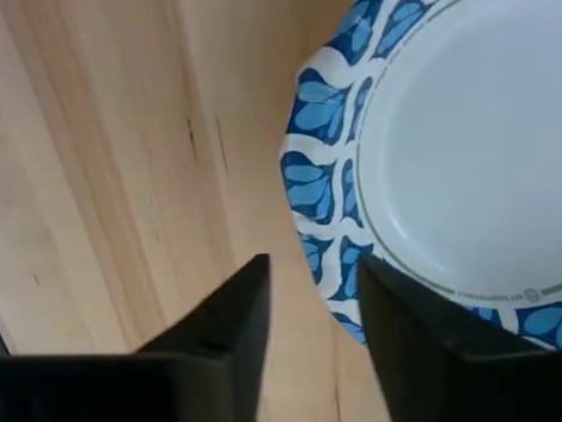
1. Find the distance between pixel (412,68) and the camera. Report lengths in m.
0.148 meters
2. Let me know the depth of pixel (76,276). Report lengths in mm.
195 millimeters
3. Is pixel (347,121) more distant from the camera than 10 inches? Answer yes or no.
no
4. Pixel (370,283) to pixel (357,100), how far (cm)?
6.9 centimeters
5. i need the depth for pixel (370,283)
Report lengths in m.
0.094 meters
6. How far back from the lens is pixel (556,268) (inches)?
6.9 inches
